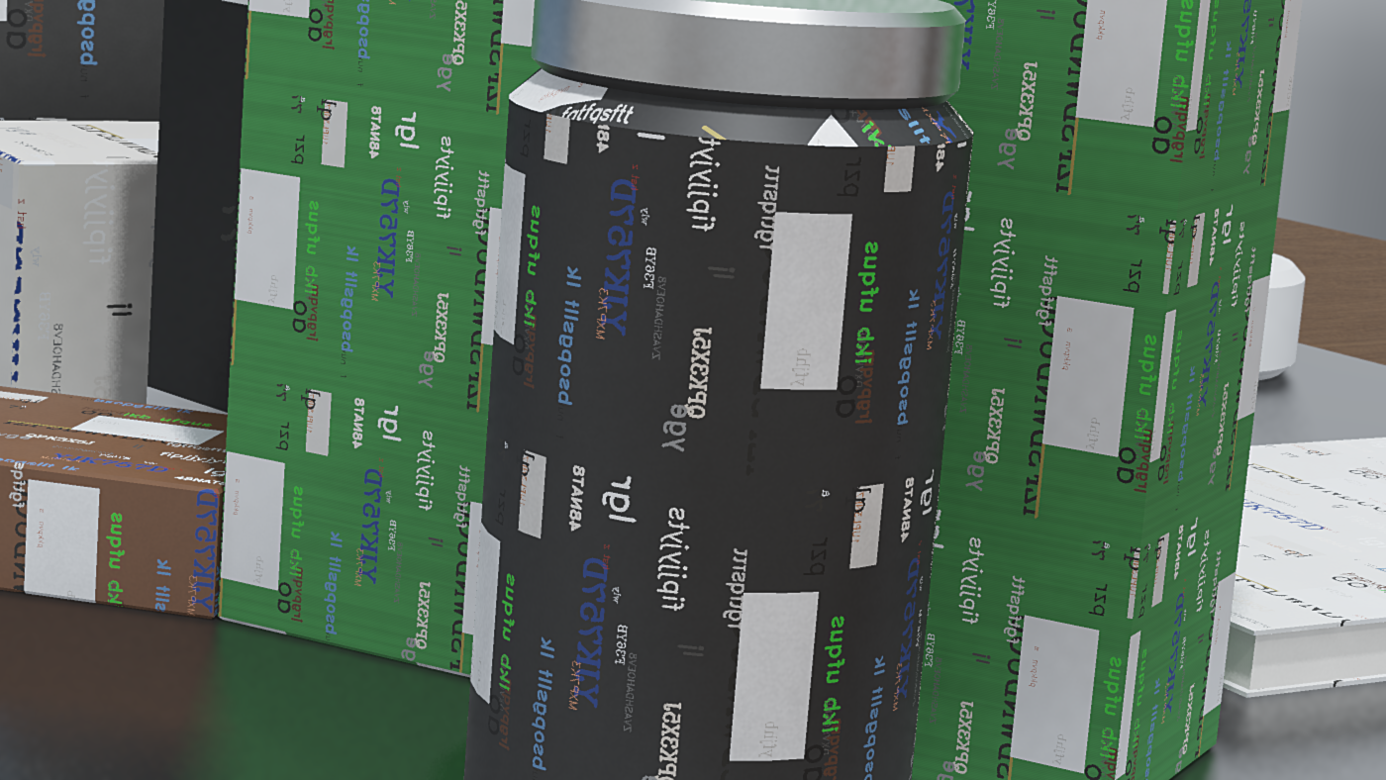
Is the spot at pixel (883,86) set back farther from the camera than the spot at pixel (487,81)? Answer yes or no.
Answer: No
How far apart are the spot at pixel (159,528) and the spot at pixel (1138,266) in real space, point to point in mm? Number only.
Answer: 218
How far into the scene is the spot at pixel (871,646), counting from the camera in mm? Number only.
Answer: 502
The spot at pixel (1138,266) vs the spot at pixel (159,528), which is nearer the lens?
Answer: spot at pixel (1138,266)
